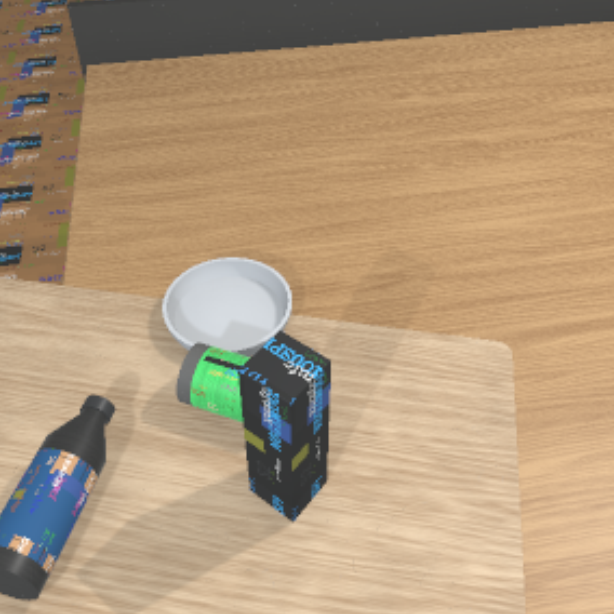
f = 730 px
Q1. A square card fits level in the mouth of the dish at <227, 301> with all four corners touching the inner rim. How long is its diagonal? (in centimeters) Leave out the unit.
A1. 13

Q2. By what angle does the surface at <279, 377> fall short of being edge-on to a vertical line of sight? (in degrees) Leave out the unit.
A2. 90

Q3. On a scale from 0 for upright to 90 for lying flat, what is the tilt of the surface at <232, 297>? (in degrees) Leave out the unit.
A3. 90

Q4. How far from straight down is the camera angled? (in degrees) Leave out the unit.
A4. 43

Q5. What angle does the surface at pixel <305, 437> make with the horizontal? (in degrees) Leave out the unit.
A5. 90

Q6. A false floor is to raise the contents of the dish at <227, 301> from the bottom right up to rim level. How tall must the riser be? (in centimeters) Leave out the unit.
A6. 2

